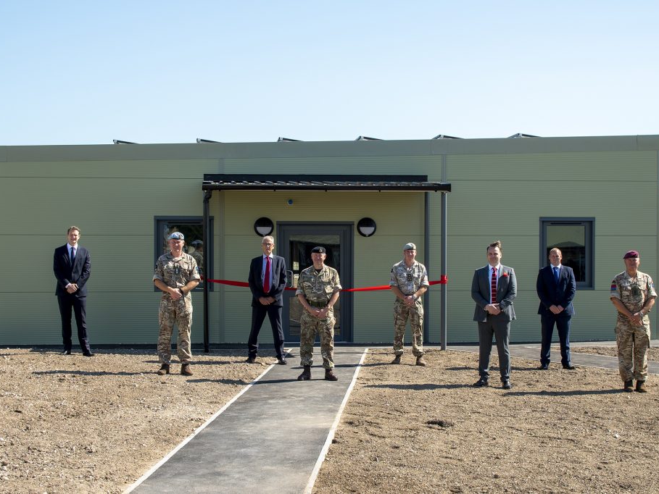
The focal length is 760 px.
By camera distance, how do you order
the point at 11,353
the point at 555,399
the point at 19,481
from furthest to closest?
the point at 11,353
the point at 555,399
the point at 19,481

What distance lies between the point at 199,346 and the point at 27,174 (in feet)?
15.4

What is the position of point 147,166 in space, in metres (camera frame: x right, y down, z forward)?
(-3.43, -1.52, 14.45)

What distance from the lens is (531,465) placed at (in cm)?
599

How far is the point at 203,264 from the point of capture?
1421cm

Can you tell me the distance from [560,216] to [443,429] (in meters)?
8.17

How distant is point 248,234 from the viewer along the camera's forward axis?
47.1 ft

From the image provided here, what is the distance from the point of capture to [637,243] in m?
14.3

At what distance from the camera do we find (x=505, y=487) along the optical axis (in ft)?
17.8

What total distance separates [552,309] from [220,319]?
631cm

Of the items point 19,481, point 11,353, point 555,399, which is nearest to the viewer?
point 19,481

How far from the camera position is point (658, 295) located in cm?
1401

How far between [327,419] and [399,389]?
1.90m

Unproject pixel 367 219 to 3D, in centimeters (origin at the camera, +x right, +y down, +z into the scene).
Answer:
(70, -52, 1421)

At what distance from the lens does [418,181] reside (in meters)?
14.1

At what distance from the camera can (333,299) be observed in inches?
388

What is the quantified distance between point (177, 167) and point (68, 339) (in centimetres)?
387

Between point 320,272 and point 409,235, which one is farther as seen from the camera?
point 409,235

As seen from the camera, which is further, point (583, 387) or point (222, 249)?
point (222, 249)

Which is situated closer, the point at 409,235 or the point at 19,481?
the point at 19,481

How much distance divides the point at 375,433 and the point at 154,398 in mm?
2919

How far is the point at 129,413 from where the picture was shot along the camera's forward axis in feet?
26.0

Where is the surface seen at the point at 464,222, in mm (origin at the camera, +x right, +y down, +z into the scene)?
(2532, -470, 14290)
